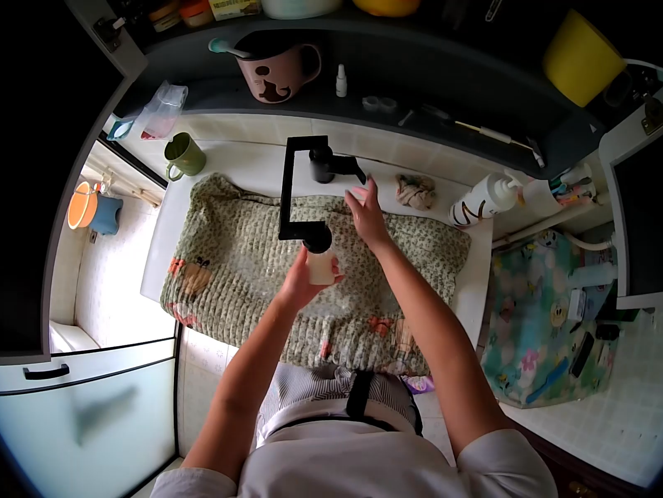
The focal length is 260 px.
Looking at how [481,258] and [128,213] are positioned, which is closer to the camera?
[481,258]

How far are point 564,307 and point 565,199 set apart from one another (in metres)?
0.395

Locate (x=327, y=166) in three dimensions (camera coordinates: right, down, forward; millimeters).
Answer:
(-8, -176, 521)

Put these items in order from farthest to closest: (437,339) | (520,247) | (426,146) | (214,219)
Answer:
(520,247)
(214,219)
(426,146)
(437,339)

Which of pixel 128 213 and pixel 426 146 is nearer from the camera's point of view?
pixel 426 146

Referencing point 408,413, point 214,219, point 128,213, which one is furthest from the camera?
point 128,213

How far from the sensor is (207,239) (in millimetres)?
604

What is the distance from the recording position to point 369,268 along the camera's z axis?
1.928 ft

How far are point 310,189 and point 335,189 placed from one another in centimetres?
6.2

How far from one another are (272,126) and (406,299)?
46.0cm

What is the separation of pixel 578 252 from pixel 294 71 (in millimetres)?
988

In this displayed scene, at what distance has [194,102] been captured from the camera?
379mm

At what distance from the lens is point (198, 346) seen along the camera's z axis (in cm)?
140.9

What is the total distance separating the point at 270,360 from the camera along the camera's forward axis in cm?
38.4

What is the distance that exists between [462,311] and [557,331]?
15.81 inches

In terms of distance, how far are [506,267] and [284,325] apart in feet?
2.711

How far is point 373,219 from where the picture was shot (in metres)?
0.439

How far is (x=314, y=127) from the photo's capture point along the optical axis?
0.512 m

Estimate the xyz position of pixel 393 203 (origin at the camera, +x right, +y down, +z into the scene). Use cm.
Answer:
(14.6, -10.7, 57.7)

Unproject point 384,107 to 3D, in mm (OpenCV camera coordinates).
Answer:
(76, -208, 327)

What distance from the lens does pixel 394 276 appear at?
410 mm

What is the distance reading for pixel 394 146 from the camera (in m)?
0.527
